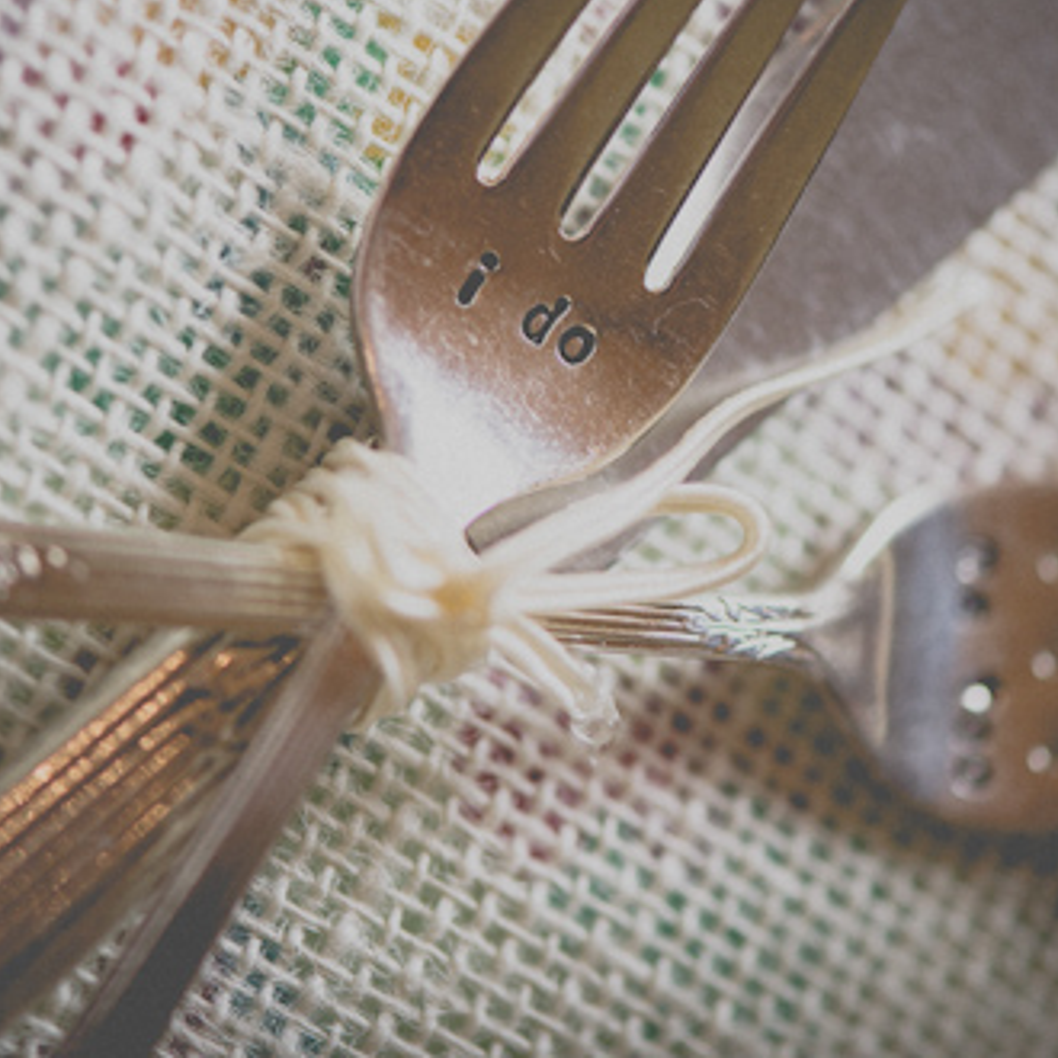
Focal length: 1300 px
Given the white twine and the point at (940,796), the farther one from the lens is the point at (940,796).
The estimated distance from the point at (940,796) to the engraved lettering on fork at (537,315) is 52 millimetres.
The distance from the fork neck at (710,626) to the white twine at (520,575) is 21 millimetres.
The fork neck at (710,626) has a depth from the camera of 96 millimetres.
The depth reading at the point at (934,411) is 112 millimetres.
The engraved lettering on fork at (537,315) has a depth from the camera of 91 millimetres.
